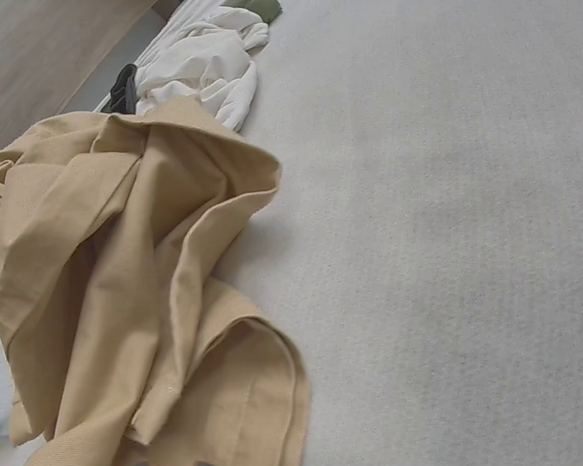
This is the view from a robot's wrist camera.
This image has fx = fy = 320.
Can you tell how far the spot at pixel (107,20) is from the camera? Measure in centimeters. Just the number.
85.1

Can you tell how far the spot at pixel (295,427) is from the camera? Measure in centimeters. Just the number.
9.4

Can you tell how far the spot at pixel (71,300) is from the camera? Measure in centimeters. Just the number.
10.6

Can you tell how far the spot at pixel (236,9) is from the camera? Measure in centimeters. Just the number.
31.3

